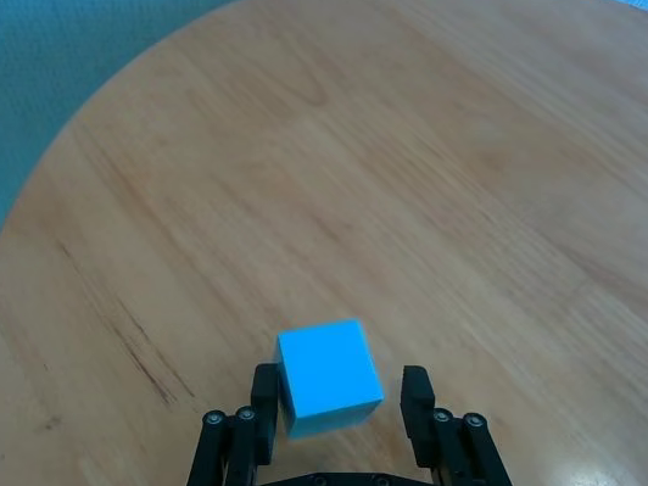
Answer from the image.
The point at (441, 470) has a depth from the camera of 137 mm.
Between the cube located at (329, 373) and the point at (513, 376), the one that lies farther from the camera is the point at (513, 376).
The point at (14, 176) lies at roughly 463 mm from the camera.
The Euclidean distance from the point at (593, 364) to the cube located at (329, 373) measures 131 mm.
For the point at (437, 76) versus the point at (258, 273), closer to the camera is the point at (258, 273).
